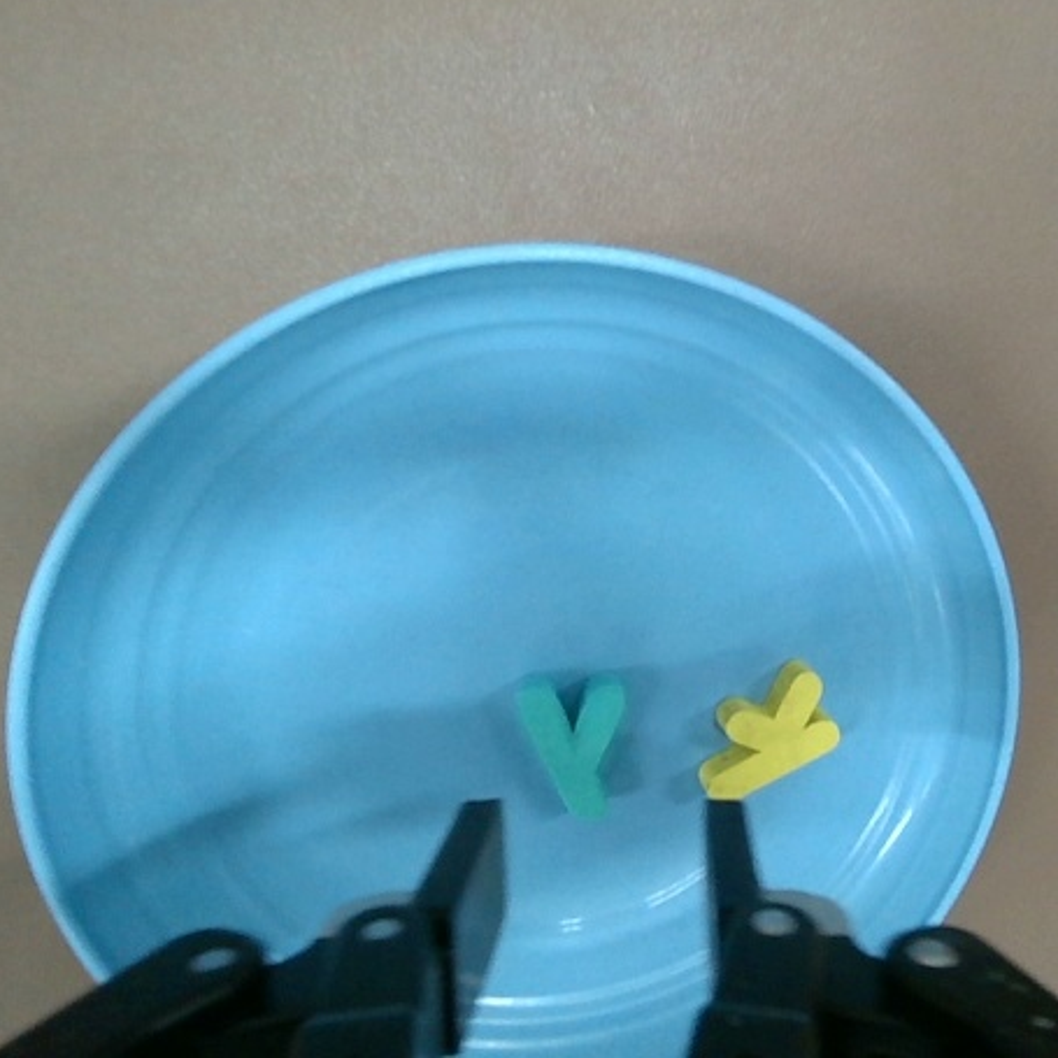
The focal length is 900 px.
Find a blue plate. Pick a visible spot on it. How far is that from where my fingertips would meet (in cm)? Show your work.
Where the fingertips would meet: at (601, 850), depth ≈ 16.4 cm
Blue plate: at (489, 480), depth ≈ 18.0 cm
Ahead = object depth - fingertip depth = 18.0 - 16.4 = 1.6 cm
Right of the fingertips ≈ -2.3 cm
Down from the fingertips ≈ -6.8 cm
Total distance = √(ahead² + right² + down²) = √(1.6² + (-2.3)² + (-6.8)²) = 7.4 cm
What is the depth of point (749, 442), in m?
0.18
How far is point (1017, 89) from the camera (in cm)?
18.8
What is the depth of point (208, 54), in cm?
16.1
